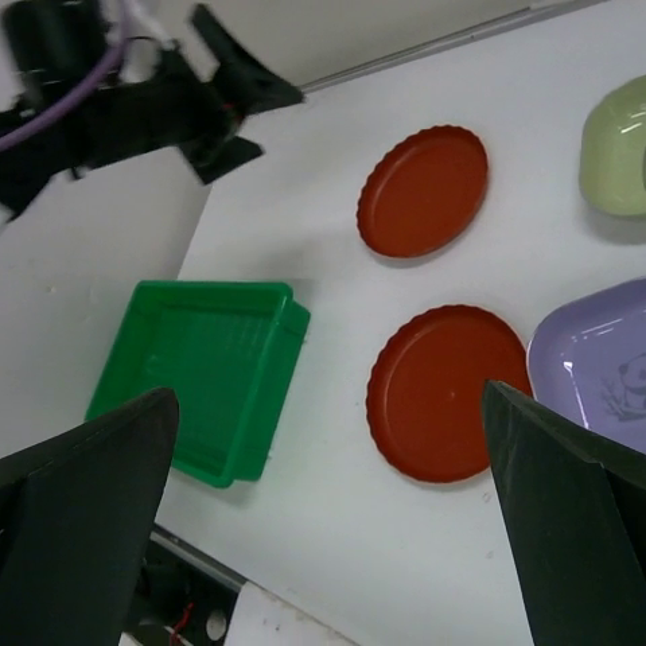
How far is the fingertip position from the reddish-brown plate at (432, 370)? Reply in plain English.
That's about 15.5 inches.
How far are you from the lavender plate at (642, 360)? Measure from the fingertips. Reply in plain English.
Close to 14.1 inches.
